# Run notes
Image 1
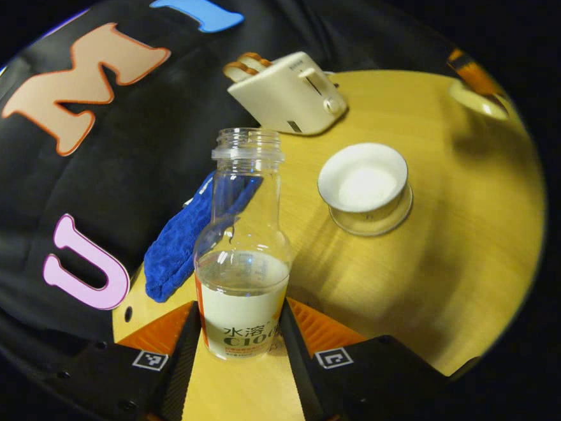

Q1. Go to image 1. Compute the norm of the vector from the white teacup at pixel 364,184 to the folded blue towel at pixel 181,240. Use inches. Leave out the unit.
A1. 11.9

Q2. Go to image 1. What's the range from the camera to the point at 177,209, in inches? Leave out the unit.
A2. 18.5

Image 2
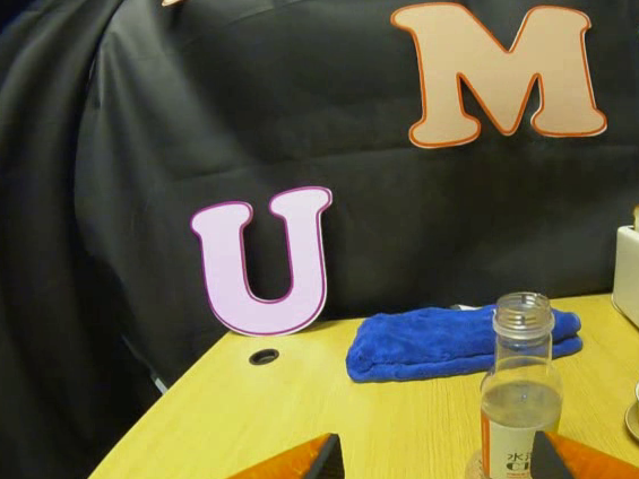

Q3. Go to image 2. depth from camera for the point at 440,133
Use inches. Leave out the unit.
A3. 21.0

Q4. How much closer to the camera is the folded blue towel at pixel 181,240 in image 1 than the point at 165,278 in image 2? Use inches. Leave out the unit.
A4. 16.5

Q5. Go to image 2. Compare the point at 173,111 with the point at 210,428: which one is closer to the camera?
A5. point at 210,428

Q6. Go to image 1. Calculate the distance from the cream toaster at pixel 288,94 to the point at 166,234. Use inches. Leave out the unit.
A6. 14.9

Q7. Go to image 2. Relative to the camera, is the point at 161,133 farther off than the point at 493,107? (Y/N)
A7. Y.

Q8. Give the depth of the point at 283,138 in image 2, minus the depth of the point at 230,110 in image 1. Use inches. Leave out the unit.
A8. 6.4

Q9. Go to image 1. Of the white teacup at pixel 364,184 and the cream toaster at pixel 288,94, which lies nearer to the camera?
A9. white teacup

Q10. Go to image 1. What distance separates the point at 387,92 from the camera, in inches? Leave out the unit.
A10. 13.0

